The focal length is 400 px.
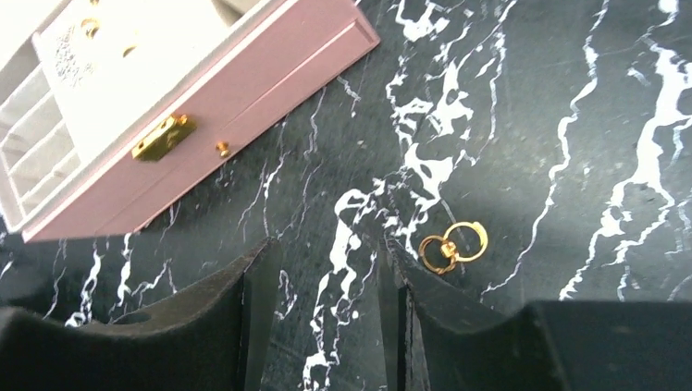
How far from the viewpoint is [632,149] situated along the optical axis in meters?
0.189

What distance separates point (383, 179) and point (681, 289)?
152 millimetres

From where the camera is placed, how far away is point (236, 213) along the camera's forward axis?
27.3 centimetres

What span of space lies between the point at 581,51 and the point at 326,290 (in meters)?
0.190

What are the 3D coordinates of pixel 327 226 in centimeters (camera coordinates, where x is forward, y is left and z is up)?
(24.7, 1.1, -1.9)

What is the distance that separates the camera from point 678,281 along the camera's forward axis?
181mm

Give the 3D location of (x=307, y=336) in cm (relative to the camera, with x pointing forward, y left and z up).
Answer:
(25.1, 2.4, -8.8)

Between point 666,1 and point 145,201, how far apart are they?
1.010 ft

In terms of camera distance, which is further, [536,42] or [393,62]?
[393,62]

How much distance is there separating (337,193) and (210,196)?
0.317 ft

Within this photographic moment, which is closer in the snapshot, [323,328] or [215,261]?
[323,328]

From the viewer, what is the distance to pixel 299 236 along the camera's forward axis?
255 millimetres

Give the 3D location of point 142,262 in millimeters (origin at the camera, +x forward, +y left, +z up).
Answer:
(305, 156, -51)

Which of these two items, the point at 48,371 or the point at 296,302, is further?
the point at 296,302

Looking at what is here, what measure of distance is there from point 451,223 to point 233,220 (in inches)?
5.70

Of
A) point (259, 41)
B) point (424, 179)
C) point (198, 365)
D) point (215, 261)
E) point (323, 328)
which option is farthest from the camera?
point (215, 261)

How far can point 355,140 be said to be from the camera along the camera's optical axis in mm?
242

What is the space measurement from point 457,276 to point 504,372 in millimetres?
177

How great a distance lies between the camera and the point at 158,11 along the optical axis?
200 millimetres

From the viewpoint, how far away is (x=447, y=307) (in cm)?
8.0

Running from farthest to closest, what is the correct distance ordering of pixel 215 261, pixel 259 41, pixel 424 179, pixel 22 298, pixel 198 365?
1. pixel 22 298
2. pixel 215 261
3. pixel 424 179
4. pixel 259 41
5. pixel 198 365

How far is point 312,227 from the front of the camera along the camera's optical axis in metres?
0.251

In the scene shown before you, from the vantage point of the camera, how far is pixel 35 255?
35.3cm
